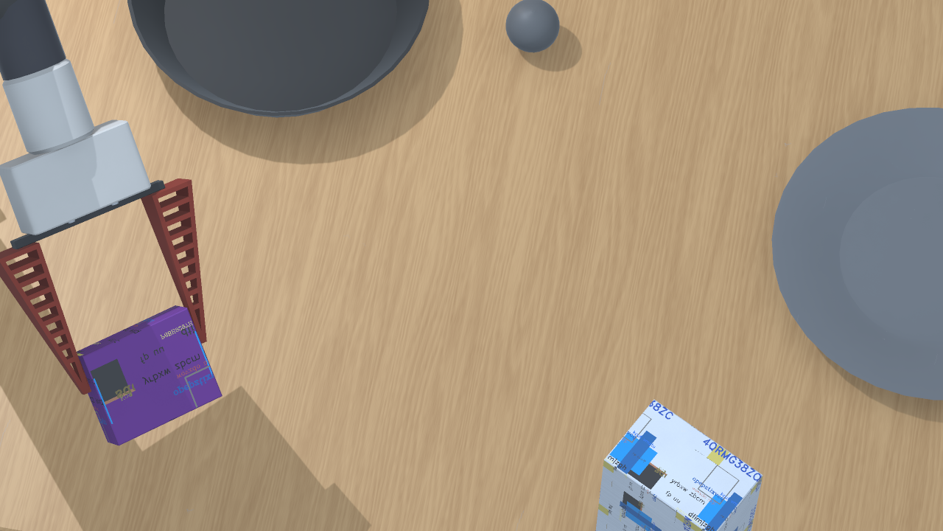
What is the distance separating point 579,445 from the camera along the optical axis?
270.4cm

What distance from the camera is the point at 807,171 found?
9.165 feet

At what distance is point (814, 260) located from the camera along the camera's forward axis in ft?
9.076

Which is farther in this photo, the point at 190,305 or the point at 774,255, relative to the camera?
the point at 774,255

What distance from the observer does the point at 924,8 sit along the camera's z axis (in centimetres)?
288.4

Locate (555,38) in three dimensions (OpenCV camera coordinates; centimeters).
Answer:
(6.7, -17.9, 284.4)

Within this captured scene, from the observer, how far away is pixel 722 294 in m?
2.764

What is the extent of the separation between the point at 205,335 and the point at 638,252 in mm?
396

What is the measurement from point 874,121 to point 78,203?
67.5 cm

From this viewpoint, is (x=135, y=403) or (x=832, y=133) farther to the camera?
(x=832, y=133)

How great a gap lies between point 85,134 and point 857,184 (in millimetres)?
649

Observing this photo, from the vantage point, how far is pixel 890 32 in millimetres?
2873

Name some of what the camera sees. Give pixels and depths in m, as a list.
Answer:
- ball (533, 25): 2.825 m

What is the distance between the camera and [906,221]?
9.155ft

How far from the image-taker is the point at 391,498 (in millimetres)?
2682

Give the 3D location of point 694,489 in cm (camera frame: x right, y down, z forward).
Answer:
(15.5, 15.6, 250.1)

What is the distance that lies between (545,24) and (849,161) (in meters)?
0.261
